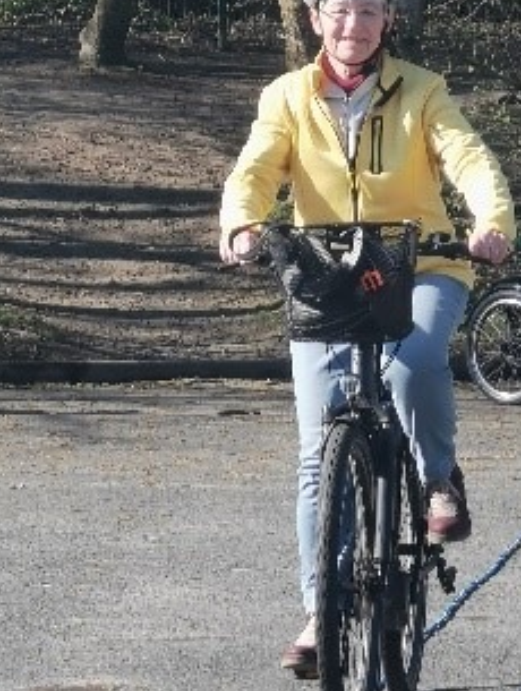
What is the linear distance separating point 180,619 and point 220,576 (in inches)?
47.9

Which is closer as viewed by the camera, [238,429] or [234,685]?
[234,685]

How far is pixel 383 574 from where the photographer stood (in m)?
12.0

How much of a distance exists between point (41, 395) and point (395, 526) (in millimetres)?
12508

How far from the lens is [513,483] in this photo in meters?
19.4

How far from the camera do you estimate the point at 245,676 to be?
527 inches

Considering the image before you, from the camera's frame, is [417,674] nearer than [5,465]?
Yes

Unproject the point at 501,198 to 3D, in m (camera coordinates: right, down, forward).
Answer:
(0.60, -0.37, 12.01)

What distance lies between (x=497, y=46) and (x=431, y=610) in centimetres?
1482

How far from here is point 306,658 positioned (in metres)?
12.9

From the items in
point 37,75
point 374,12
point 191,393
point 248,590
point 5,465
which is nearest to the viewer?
point 374,12

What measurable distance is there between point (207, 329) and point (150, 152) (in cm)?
533

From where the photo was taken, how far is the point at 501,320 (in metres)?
23.8

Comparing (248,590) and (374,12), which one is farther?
(248,590)

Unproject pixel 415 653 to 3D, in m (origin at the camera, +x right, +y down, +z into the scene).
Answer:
(0.41, 0.82, 12.79)

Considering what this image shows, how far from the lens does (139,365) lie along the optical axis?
25.7 meters

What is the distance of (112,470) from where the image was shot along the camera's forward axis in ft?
66.3

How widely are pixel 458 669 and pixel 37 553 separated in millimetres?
3660

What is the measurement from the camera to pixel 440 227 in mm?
12506

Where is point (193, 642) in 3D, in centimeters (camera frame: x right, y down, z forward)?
(-20, 88, 1419)

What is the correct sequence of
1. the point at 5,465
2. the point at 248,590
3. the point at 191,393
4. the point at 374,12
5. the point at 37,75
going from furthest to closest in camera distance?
the point at 37,75, the point at 191,393, the point at 5,465, the point at 248,590, the point at 374,12

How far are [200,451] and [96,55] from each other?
49.6 ft

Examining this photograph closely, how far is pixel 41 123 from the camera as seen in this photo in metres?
33.1
